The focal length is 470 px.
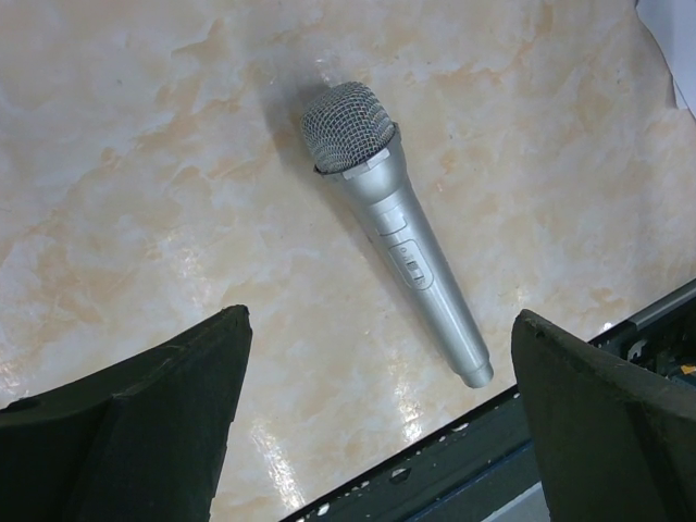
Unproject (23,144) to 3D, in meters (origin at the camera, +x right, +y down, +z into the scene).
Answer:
(-0.143, -0.052, 0.214)

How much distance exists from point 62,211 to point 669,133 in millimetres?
440

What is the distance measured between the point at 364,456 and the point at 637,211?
1.010 ft

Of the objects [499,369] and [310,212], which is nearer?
[310,212]

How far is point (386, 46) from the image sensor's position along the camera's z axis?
0.263 metres

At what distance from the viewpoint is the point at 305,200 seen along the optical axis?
27.3cm

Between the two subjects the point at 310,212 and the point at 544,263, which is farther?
the point at 544,263

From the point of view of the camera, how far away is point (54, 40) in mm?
207

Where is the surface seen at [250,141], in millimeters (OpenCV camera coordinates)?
(-51, -63, 251)

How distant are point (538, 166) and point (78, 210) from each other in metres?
0.290

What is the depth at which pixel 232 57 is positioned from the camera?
0.772ft

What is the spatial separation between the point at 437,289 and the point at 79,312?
19.6cm

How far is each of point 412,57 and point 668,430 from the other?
0.251 meters

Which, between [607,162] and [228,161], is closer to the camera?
[228,161]

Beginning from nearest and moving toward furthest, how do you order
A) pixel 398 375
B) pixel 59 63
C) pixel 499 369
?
1. pixel 59 63
2. pixel 398 375
3. pixel 499 369

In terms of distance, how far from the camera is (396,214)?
0.837 feet

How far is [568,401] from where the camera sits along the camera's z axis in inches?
3.97

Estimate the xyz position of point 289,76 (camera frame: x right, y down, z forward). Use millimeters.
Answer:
(-30, -97, 249)

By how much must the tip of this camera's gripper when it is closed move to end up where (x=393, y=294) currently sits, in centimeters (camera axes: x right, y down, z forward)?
(2.2, 0.3, 16.8)

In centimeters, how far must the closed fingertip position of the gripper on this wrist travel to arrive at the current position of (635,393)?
8.1

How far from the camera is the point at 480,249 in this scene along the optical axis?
13.20 inches

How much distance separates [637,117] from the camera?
0.357m

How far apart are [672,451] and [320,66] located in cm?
23.8

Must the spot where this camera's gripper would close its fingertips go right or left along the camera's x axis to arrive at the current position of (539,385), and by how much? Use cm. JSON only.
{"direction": "right", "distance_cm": 4.1}

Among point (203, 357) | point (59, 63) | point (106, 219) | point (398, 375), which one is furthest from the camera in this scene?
point (398, 375)

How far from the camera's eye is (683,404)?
73 mm

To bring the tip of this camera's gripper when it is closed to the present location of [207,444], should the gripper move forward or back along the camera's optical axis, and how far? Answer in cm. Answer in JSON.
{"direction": "back", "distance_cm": 3.1}
